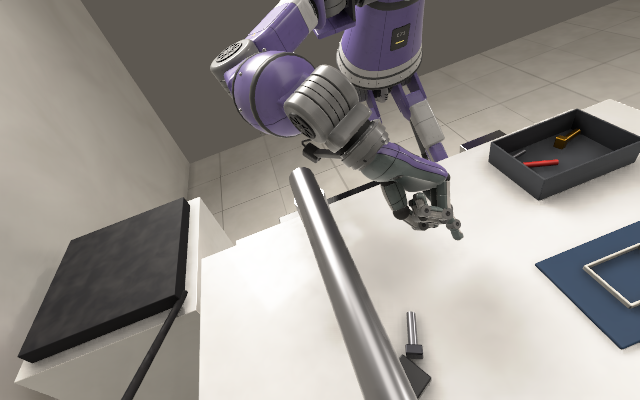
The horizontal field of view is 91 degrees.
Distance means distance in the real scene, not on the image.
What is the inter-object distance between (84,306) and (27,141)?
706 mm

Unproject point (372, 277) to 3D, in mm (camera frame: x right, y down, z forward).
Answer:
(79, 117, 476)

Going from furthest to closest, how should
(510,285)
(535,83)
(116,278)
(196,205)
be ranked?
(535,83) → (196,205) → (116,278) → (510,285)

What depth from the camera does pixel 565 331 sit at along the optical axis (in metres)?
0.363

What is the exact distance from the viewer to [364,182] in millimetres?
1925

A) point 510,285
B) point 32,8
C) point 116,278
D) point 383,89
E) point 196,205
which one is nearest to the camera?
point 510,285

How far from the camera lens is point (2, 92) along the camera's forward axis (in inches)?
41.07

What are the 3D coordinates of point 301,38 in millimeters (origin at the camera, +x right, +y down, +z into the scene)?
(-38, -335, 656)

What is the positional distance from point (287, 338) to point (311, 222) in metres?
0.273

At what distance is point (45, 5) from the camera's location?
4.840ft

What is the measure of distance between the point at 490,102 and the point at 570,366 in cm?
223.0

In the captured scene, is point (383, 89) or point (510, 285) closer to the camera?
point (510, 285)

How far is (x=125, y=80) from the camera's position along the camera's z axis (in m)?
2.027

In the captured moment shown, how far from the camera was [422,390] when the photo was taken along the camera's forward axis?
0.348 m

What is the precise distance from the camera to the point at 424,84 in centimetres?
260.2

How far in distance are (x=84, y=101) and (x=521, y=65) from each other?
2.876 metres

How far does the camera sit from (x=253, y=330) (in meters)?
0.463

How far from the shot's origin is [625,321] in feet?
1.150

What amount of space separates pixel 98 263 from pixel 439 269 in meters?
0.853

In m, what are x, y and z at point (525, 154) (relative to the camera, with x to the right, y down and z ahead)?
(0.371, -0.082, 0.571)

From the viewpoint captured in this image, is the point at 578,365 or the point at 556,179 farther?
the point at 556,179

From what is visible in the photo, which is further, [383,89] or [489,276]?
[383,89]

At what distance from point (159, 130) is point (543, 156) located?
234.5 centimetres
